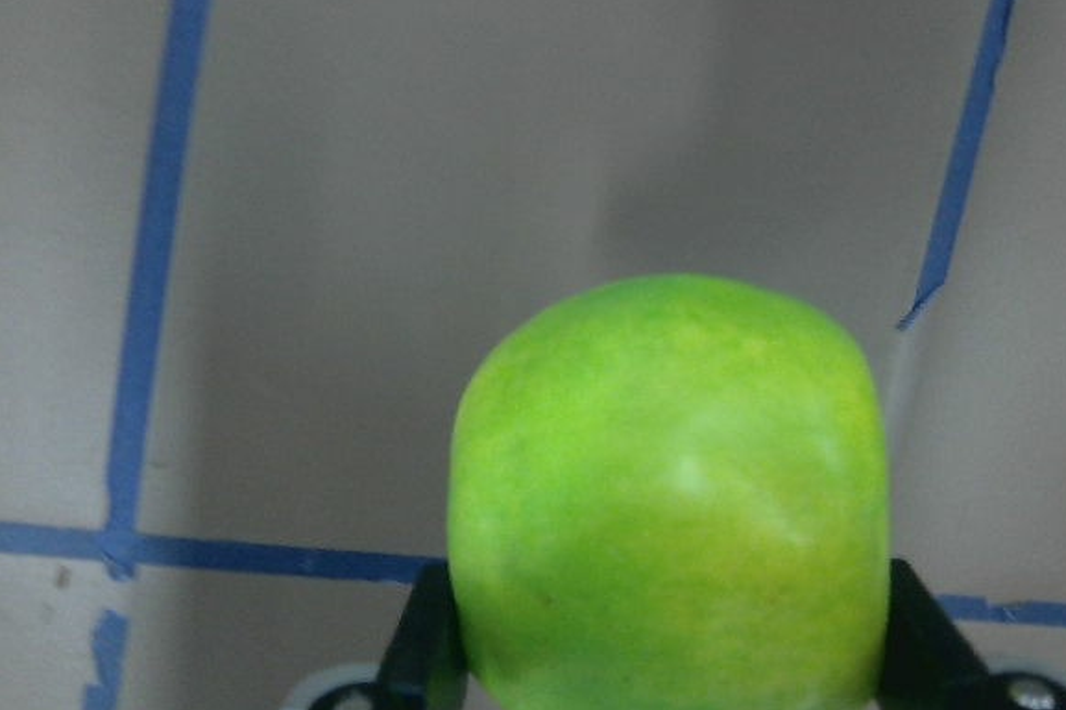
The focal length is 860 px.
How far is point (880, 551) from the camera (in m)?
0.141
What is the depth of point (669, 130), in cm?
26.9
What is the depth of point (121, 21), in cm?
23.6
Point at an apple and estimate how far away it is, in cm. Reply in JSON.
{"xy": [669, 516], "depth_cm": 12.9}
